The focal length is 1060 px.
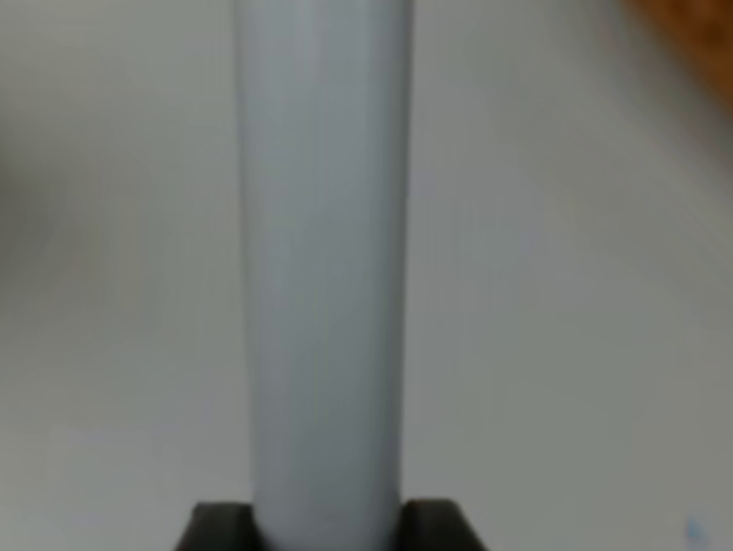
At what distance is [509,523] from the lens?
317mm

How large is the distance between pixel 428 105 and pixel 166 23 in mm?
79

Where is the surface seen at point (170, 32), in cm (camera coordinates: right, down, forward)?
(-5.6, -6.9, 30.2)

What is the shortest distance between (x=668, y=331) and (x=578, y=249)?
0.120 ft

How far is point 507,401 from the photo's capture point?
0.318 metres

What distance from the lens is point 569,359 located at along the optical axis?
32.1cm

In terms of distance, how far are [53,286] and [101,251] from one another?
17mm

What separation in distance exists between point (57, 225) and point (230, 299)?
53 mm

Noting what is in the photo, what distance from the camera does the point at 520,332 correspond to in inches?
12.57

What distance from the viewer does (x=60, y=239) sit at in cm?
29.6

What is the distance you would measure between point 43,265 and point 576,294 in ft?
0.512

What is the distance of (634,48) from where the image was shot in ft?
1.068

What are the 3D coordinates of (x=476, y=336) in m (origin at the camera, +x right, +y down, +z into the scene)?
(0.032, 0.018, 0.317)

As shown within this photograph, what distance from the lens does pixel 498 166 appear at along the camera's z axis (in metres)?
0.319

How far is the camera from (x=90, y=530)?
296 millimetres

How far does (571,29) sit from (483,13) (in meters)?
0.027

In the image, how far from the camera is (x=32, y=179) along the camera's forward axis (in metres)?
0.295

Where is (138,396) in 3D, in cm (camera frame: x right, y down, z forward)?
(-6.5, 3.5, 30.0)
